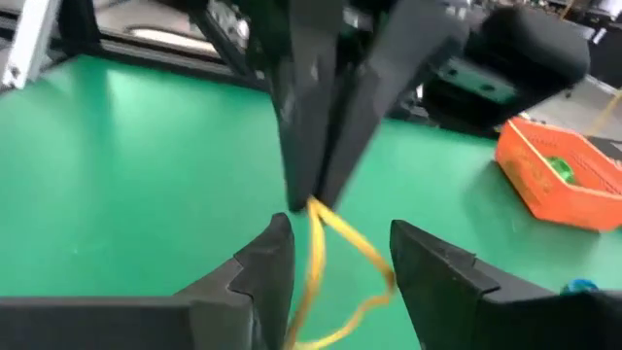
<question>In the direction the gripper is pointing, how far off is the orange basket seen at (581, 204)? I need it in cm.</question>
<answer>20.0 centimeters</answer>
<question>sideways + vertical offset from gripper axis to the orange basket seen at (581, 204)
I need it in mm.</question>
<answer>266 millimeters right, then 87 millimeters down</answer>
